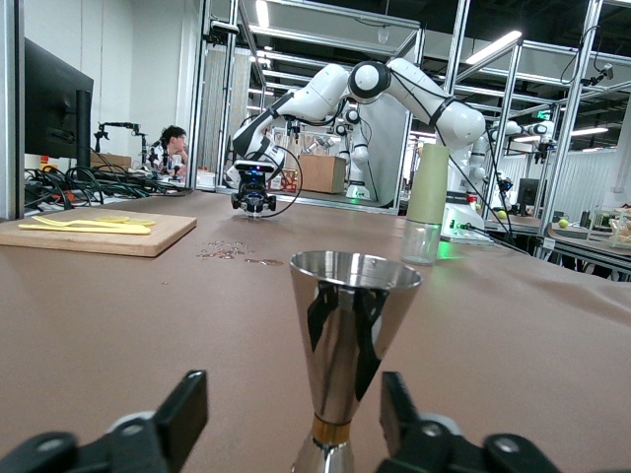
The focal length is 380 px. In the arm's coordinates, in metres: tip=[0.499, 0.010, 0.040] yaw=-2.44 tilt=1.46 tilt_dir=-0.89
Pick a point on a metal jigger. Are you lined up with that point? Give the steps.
Metal jigger: pixel (353, 296)
Where the gripper would land if lowered straight down: (294, 384)
Error right in the image ≈ 0.015 m
Error up in the image ≈ -0.040 m (as if seen from straight overhead; perspective puts the point's pixel above the landing spot)
Image right, in the arm's axes = (cos(yaw), sin(yaw)) = (cos(-2.44), sin(-2.44)) = (-0.764, -0.645)
Image up, in the arm's axes = (-sin(yaw), cos(yaw)) = (0.645, -0.764)
Move = error right * image right + error up * image up = 0.015 * (-0.764, -0.645) + (-0.040) * (0.645, -0.764) = (-0.037, 0.021) m
New position = tip + move = (0.499, 0.010) + (-0.037, 0.021) = (0.462, 0.031) m
Length of the move = sqrt((-0.037)^2 + 0.021^2) = 0.043 m
Lined up (within 0.02 m)? 0.043 >= 0.02, so no
